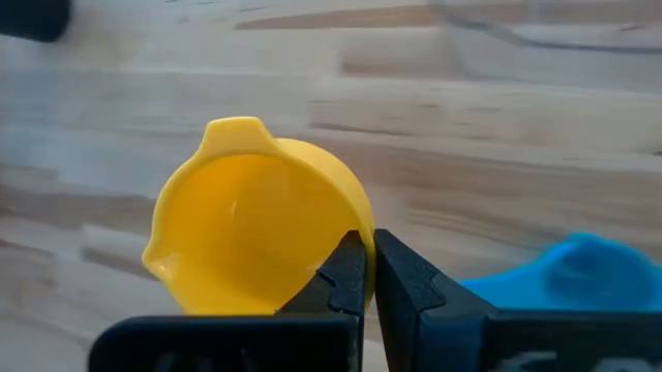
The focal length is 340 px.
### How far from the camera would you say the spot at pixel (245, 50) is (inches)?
12.9in

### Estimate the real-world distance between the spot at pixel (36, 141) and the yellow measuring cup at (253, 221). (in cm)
45.4cm

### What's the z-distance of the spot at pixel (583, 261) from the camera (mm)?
216mm

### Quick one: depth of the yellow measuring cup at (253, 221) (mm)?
135mm

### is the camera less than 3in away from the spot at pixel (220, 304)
no

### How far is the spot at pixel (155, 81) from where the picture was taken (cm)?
36.2cm

